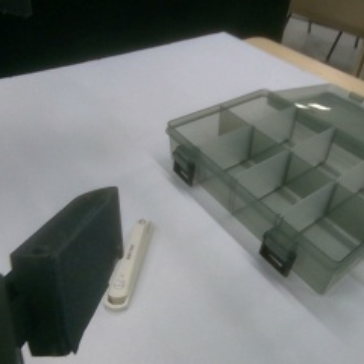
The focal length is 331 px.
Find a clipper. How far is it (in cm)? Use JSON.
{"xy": [128, 266], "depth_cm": 22.5}
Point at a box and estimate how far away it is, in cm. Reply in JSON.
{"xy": [291, 175], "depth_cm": 29.1}
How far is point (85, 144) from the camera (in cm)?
34.4
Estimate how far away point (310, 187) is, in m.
0.280
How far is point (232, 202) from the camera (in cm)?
26.7
